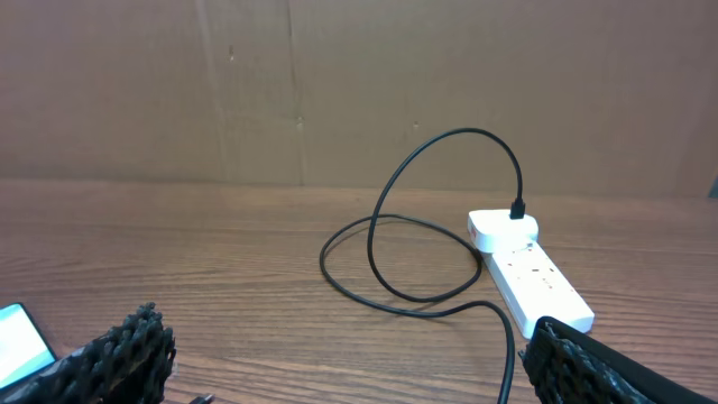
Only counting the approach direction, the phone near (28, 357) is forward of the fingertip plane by 15.1 centimetres.
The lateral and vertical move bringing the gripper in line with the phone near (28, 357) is 28.0 centimetres to the left and 17.8 centimetres down.
